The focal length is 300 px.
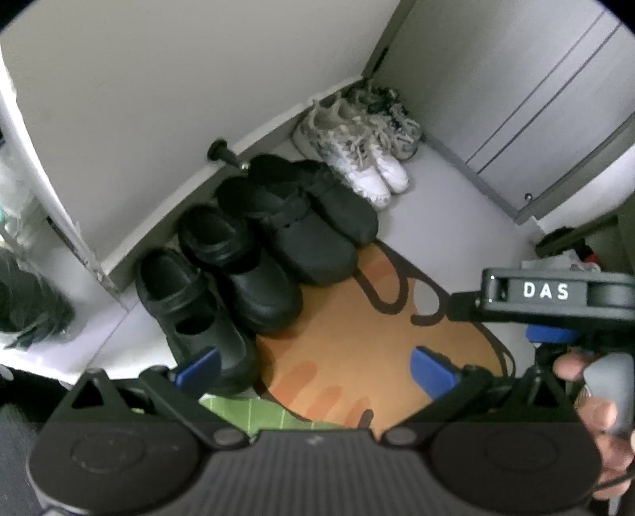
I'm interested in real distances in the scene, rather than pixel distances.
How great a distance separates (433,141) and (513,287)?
3.113 feet

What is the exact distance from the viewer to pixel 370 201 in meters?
0.628

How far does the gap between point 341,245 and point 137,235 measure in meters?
0.338

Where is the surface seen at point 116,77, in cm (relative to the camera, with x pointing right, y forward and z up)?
(-19.0, 18.2, 19.4)

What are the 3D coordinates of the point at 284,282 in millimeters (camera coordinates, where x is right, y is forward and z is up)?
(-45, 436, -3)

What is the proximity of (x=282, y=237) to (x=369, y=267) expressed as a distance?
204 millimetres

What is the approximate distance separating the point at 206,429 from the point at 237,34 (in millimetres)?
424

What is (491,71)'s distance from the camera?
0.582 metres

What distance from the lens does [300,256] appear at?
0.487m

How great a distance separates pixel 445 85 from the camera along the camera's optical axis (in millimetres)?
706

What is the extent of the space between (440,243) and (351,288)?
1.001ft

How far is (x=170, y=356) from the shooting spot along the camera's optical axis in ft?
1.357

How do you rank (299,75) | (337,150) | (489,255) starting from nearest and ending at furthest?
(299,75)
(337,150)
(489,255)

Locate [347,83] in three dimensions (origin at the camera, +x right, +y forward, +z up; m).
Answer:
(0.099, 0.740, 0.592)

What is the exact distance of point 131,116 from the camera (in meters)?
0.241

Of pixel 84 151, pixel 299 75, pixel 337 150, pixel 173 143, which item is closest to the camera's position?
pixel 84 151

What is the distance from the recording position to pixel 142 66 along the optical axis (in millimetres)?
200

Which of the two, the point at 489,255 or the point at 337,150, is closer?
the point at 337,150

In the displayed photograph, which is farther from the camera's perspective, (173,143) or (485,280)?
(173,143)

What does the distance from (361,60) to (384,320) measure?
0.778 meters

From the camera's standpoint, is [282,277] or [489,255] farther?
[489,255]

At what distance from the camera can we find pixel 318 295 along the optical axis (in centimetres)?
53.5

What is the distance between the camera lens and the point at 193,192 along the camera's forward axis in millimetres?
457
